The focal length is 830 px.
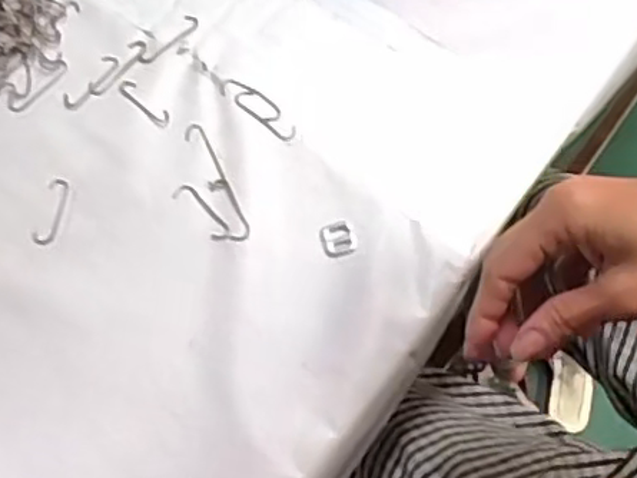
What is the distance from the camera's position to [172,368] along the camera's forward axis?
1.434 feet

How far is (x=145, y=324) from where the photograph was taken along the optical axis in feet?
1.47

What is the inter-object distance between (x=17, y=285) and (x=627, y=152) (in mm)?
1073

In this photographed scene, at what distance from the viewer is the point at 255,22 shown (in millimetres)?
514

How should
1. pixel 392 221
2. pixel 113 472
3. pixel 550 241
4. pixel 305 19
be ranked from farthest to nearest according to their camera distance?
pixel 305 19, pixel 392 221, pixel 113 472, pixel 550 241

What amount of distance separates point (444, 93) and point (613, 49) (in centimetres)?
11.0

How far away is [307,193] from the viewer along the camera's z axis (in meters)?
0.47

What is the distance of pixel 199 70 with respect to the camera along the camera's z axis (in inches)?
19.86

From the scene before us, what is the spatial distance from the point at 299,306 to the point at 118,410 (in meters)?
0.11

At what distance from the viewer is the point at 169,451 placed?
0.42 meters

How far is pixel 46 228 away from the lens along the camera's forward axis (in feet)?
1.54

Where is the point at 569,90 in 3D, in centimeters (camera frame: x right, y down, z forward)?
(15.2, -9.0, 50.1)

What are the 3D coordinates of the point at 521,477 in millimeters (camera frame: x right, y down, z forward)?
(126, 147, 510)

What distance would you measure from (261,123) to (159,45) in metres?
0.09

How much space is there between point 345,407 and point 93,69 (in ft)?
0.84

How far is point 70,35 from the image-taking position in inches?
20.37

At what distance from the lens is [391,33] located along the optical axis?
50.6 cm

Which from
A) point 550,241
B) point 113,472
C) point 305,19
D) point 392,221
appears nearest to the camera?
point 550,241

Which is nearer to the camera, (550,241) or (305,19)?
(550,241)

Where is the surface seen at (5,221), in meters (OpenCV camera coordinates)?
(-0.177, -0.010, 0.473)

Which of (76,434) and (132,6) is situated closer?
(76,434)

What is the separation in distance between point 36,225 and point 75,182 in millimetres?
33
